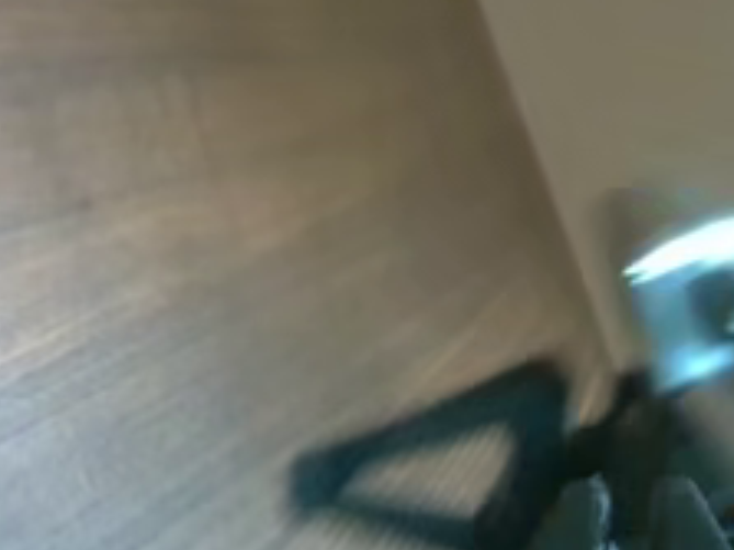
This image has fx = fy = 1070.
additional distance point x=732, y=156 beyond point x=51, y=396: 468 mm
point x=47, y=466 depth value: 437 mm
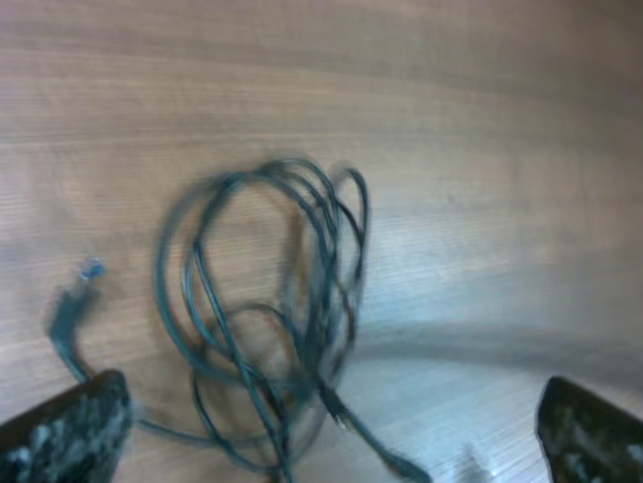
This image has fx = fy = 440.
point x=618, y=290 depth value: 428 mm
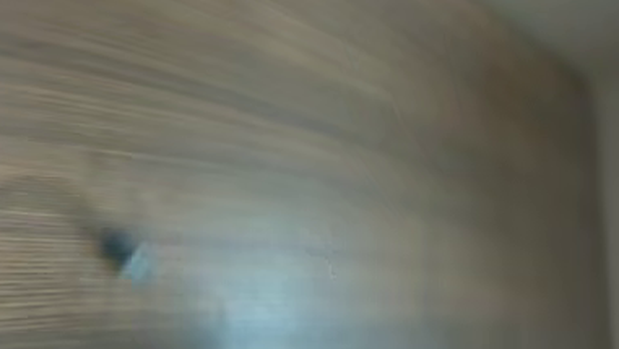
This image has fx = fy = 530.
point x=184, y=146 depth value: 343 mm
